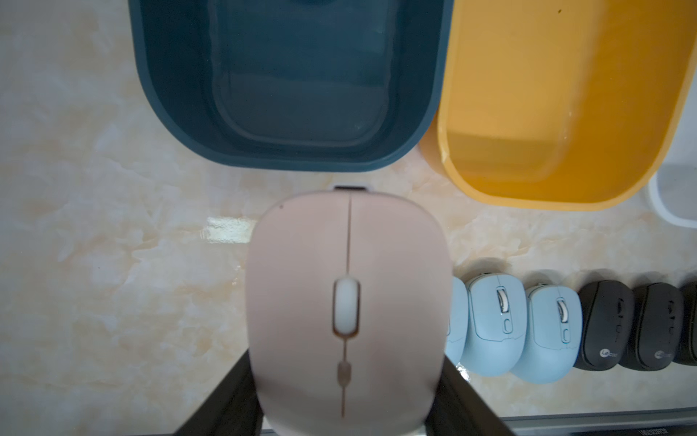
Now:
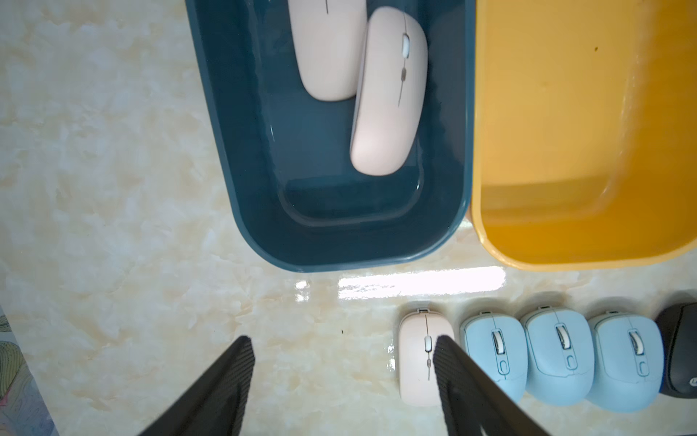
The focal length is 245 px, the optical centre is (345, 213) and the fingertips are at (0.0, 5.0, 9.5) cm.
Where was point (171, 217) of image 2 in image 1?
[53, 96]
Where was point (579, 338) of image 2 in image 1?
[516, 303]
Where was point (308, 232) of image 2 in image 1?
[248, 143]
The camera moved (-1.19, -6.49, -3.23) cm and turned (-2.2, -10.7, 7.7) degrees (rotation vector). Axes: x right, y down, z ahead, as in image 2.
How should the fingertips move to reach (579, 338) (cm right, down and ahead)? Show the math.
In image 1: (516, 303)
Lens distortion: small
Corrected for the turn = (516, 303) rotated by (2.2, 10.7, -7.7) degrees = (605, 276)
Shift in y = 276 - 338 = -62 px
Pixels from centre = 276 - 213 = 63 px
Depth = (focal length * move down - pixels from centre * move ahead) / shift = (245 * (-6.49) - 63 * (-3.23)) / (-62) = (-1590.05 - (-203.49)) / (-62) = -1386.56 / (-62) = 22.4 cm
Right of the camera ≈ 21.5 cm
Down from the camera ≈ 10.8 cm
From the fingertips = (right, down, depth) - fingertips = (21.5, 10.8, 22.4) - (0.0, 5.0, 9.5) = (21.5, 5.8, 12.9) cm
Between the fingers? no
